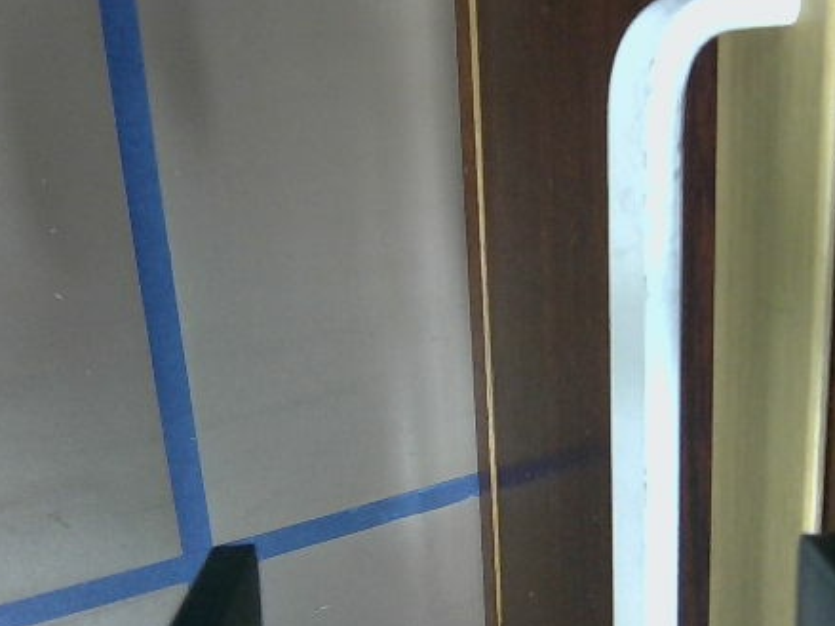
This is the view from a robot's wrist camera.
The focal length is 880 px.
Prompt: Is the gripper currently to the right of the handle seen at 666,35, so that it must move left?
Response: no

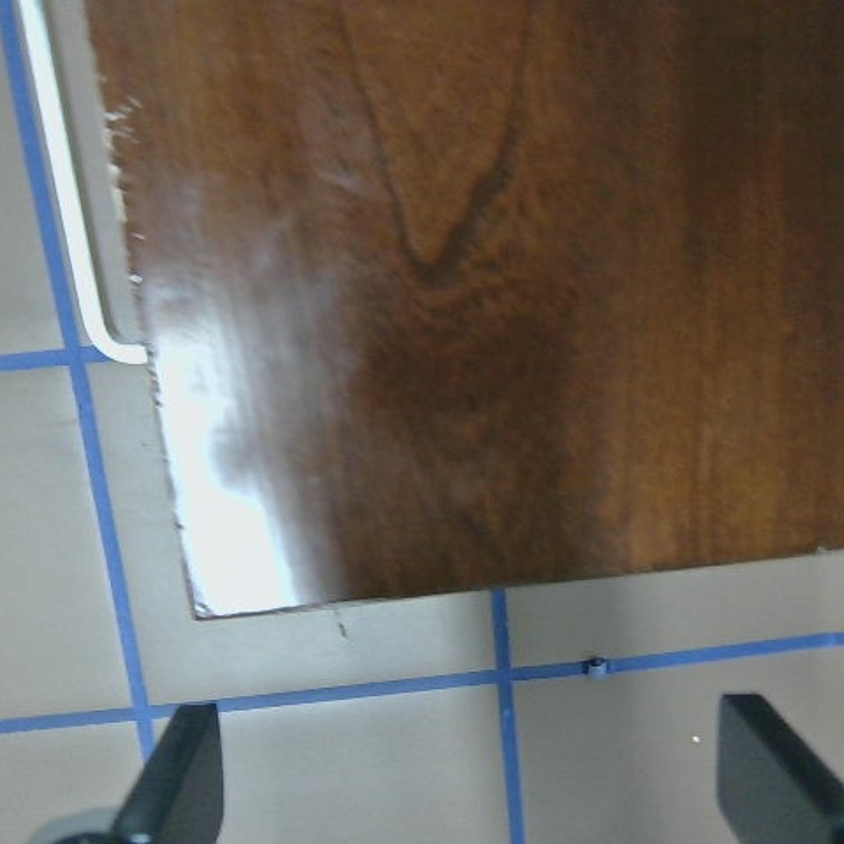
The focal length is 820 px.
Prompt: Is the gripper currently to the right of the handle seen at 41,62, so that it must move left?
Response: yes

